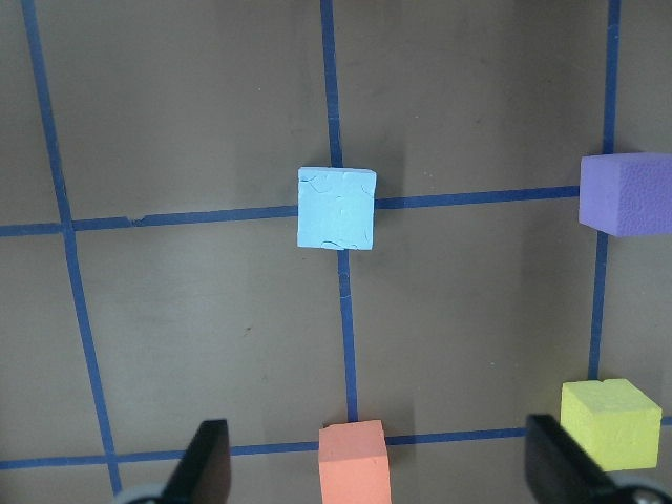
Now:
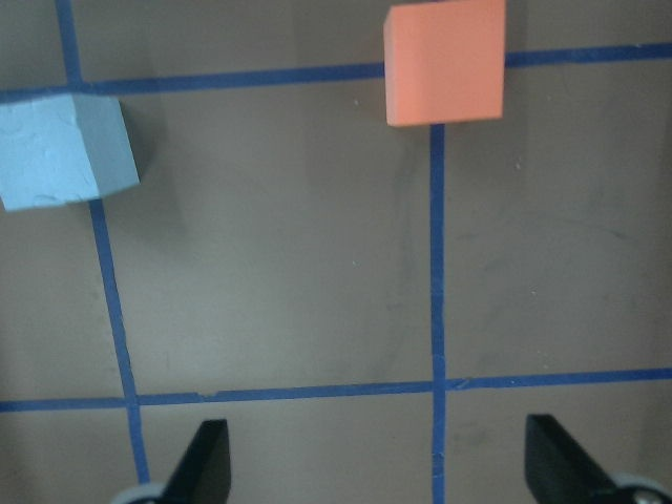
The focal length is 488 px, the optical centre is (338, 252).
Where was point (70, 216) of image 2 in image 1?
[11, 48]
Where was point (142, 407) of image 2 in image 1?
[77, 233]
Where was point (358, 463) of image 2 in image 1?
[274, 284]
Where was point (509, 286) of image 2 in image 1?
[396, 108]
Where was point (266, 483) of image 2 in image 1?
[191, 306]
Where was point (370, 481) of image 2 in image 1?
[285, 301]
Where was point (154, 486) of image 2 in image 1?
[90, 312]
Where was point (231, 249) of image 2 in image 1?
[152, 76]
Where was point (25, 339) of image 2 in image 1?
out of view
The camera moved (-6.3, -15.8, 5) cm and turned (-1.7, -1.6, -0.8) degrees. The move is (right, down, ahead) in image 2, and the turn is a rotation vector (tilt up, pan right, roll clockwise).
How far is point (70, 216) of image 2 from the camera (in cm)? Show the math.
In image 1: (11, 48)
Lens distortion: small
Without the rotation = (11, 48) rotated by (1.7, 1.6, 0.8) degrees = (29, 30)
Disparity in y = 30 − 216 = -186 px
Pixels from centre = 30 − 252 = -222 px
Depth = (focal length × move down − pixels from centre × move ahead) ÷ disparity = (488 × (-15.8) − (-222) × 5) ÷ (-186) = (-7710.4 − (-1110)) ÷ (-186) = -6600.4 ÷ (-186) = 35.5 cm
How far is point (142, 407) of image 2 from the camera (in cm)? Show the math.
In image 1: (77, 233)
Lens distortion: small
Without the rotation = (77, 233) rotated by (1.7, 1.6, 0.8) degrees = (94, 215)
Disparity in y = 215 − 407 = -192 px
Pixels from centre = 215 − 252 = -37 px
Depth = (focal length × move down − pixels from centre × move ahead) ÷ disparity = (488 × (-15.8) − (-37) × 5) ÷ (-192) = (-7710.4 − (-185)) ÷ (-192) = -7525.4 ÷ (-192) = 39.2 cm
